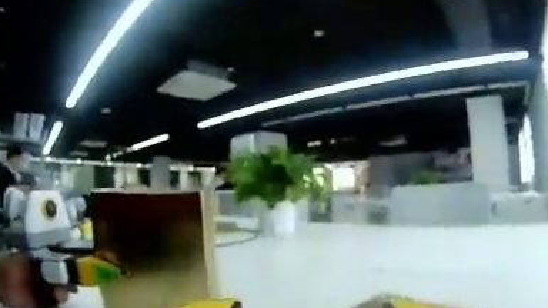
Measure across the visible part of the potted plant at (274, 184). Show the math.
Actual span ~ 25.1 cm
Endpoints: (239, 157), (296, 201)
Apparent span = sqrt((296 - 239)**2 + (201 - 157)**2) = 72 px
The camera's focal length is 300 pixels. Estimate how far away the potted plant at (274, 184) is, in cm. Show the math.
Distance from the camera = focal length * actual span / apparent span = 300 * 25.1 / 72 = 104.6 cm
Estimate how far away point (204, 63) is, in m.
3.92
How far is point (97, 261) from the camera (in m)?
0.22
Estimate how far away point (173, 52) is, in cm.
353.7
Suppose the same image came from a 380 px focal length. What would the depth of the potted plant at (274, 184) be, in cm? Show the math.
Distance from the camera = focal length * actual span / apparent span = 380 * 25.1 / 72 = 132.5 cm
